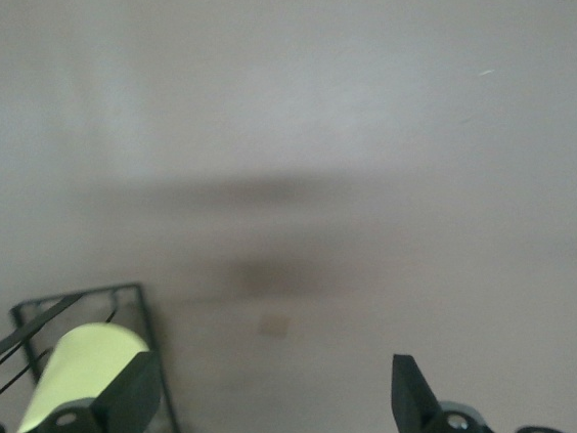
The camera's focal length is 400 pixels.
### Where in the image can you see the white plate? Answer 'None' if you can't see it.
None

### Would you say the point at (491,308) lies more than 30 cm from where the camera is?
yes

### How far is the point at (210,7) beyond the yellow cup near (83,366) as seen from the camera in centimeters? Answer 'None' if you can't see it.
5.9

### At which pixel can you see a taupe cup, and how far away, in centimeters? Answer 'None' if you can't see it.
None

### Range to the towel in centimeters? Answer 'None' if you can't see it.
None

